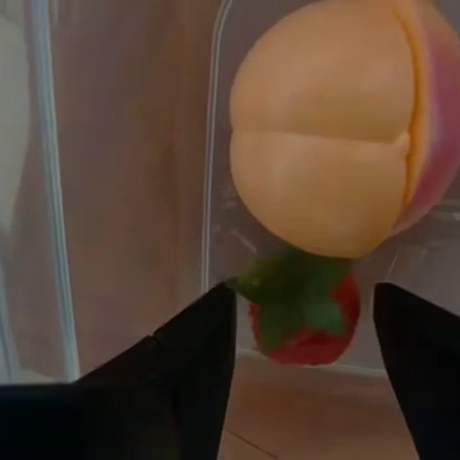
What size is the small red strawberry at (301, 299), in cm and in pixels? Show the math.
Physical size ≈ 3.2 cm
Endpoints: (281, 254), (331, 362)
Size in the image = sqrt((331 - 281)^2 + (362 - 254)^2) = 119 px
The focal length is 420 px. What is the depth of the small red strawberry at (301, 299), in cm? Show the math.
Distance = focal length * physical size / size in the image = 420 * 3.2 / 119 = 11.3 cm
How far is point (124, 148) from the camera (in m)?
0.127
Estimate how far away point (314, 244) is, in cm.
8.6
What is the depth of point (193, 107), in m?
0.121
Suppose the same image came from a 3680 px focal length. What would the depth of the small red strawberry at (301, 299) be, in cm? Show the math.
Distance = focal length * physical size / size in the image = 3680 * 3.2 / 119 = 99.0 cm
